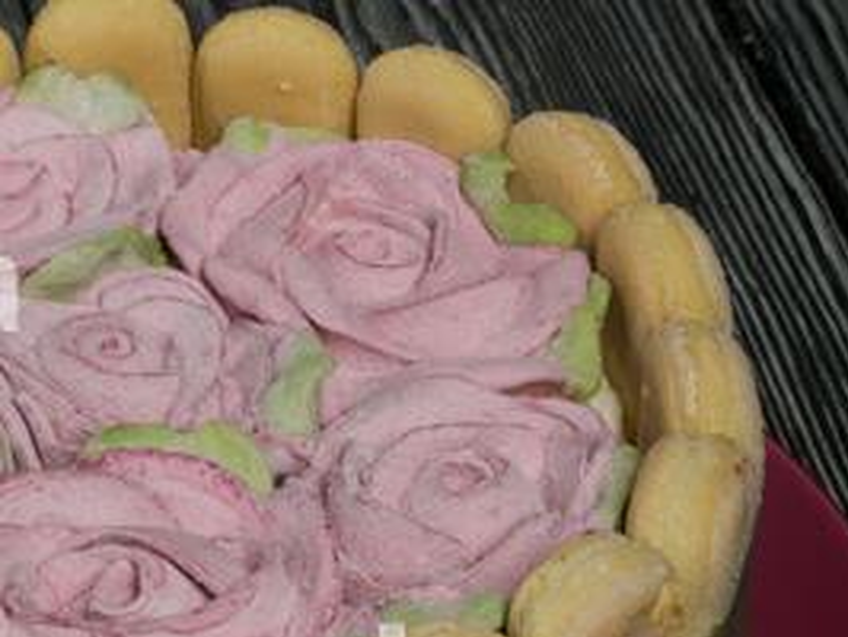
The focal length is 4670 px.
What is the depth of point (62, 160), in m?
0.84
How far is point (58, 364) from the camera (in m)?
0.80
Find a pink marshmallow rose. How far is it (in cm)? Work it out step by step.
Position in the image: (368, 253)
Edge pixels: (176, 195), (572, 310)
Apparent span = sqrt((572 - 176)**2 + (310 - 195)**2) = 412 px
Real span ~ 7.3 cm
Distance from the camera = focal length * real span / apparent span = 4670 * 7.3 / 412 = 82.7 cm
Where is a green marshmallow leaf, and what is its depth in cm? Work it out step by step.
Position in the image: (196, 447)
Edge pixels: (97, 434), (269, 466)
Apparent span = sqrt((269 - 97)**2 + (466 - 434)**2) = 175 px
Real span ~ 3.0 cm
Distance from the camera = focal length * real span / apparent span = 4670 * 3.0 / 175 = 80.1 cm
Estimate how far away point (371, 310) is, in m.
0.82
